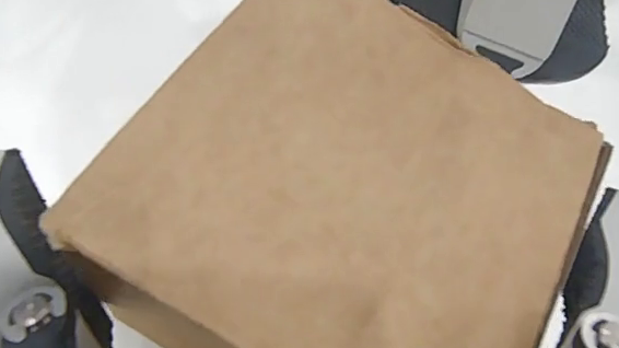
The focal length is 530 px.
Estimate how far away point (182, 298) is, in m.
0.077
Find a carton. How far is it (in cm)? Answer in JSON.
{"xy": [343, 199], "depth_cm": 9.1}
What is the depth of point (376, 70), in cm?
10.7
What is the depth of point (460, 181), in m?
0.100
